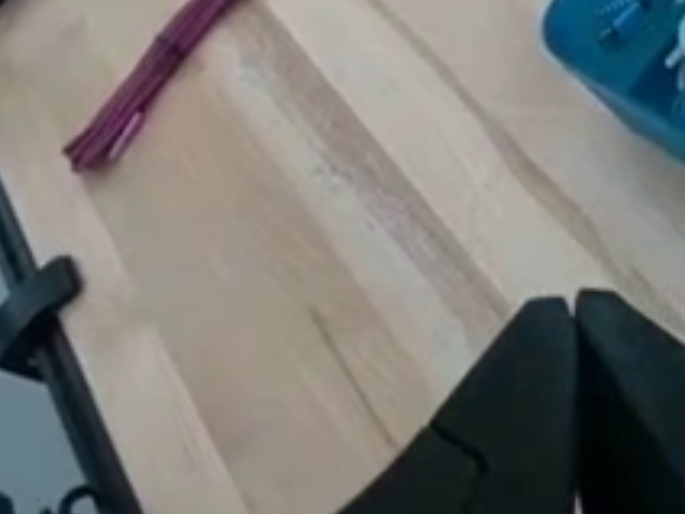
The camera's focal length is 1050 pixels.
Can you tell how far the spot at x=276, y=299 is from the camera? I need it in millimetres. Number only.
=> 497
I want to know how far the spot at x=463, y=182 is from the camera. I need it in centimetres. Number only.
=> 46.5
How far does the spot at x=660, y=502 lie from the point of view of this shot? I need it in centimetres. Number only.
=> 7.1
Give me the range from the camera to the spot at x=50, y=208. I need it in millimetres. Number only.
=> 603
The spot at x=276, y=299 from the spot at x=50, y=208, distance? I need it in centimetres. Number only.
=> 17.5
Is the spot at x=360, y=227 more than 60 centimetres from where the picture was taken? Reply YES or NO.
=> NO
